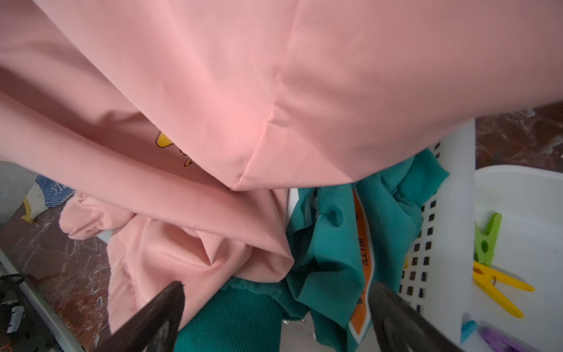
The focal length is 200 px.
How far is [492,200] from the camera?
0.20 meters

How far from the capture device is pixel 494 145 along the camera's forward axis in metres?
0.25

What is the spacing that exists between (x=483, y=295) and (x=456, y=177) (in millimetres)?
134

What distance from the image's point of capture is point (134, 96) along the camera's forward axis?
0.10 m

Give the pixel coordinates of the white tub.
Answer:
[517,188]

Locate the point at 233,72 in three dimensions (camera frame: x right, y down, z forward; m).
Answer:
(-0.018, -0.043, 0.087)

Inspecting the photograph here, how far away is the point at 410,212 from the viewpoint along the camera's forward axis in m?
0.14

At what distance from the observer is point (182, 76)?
0.325ft

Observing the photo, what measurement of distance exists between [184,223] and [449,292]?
0.17m

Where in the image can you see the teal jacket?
(332, 243)

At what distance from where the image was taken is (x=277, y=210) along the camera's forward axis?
0.14 m

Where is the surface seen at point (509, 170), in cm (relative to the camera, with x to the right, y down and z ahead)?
(20.9, -0.5, 17.6)

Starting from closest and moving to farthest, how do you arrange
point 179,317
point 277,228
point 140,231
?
point 179,317 < point 277,228 < point 140,231

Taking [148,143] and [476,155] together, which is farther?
[476,155]

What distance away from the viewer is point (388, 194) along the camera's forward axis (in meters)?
0.14

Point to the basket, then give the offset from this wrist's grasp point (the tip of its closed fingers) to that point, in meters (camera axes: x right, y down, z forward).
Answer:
[451, 188], offset (0.129, -0.042, 0.050)

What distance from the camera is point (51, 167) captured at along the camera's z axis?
101 millimetres

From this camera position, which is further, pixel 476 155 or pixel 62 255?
pixel 62 255
